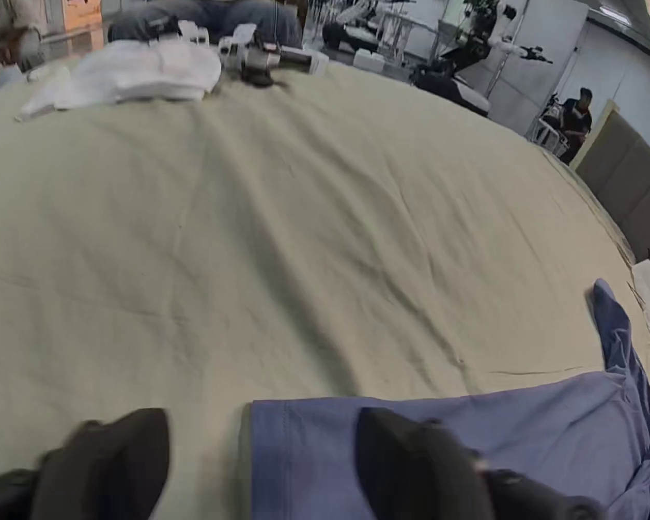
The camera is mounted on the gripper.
Along the camera's viewing axis, the spot at (253, 455) is 122 mm out.
Comparing the spot at (463, 399) and the spot at (354, 125), the smaller distance from the camera belongs to the spot at (463, 399).
Between the spot at (148, 77) and the spot at (423, 81), the greater distance from the camera belongs to the spot at (423, 81).
In this image, the depth of the spot at (465, 241) is roughly 292 mm.
The actual distance between the spot at (423, 81) and the spot at (253, 455) is close to 2769 mm.
The 3D distance between the spot at (463, 399) and the spot at (148, 77) comes to 510 mm.
Going straight from the spot at (354, 125) to the spot at (475, 166) covers 221 mm.
